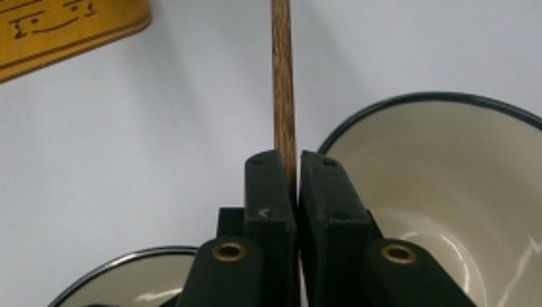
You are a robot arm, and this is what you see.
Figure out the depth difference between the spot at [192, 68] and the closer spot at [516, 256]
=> 121 millimetres
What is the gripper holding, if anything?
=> a thin brown wooden stick or handle
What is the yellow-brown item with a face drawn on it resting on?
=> a white surface
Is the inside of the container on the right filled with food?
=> no
